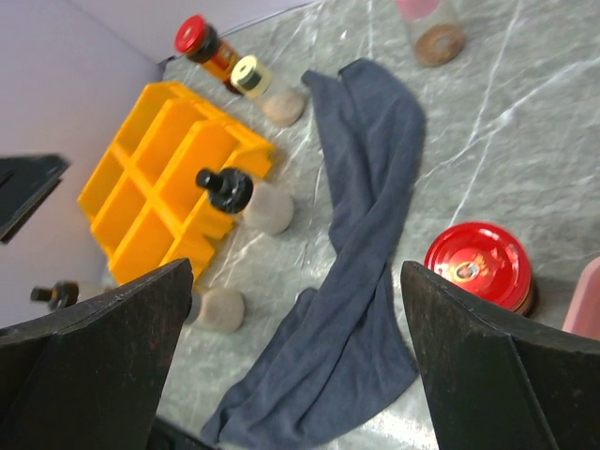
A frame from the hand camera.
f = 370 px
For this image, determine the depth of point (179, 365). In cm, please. I'd estimate 56.2 centimetres.
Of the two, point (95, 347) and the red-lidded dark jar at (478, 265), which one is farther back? My answer is the red-lidded dark jar at (478, 265).
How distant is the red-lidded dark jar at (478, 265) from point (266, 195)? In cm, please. About 29.1 centimetres.
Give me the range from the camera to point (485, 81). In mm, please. It's 420 millimetres away.
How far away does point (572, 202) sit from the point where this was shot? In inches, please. It's about 13.3 inches away.
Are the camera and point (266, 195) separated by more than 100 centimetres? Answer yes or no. No
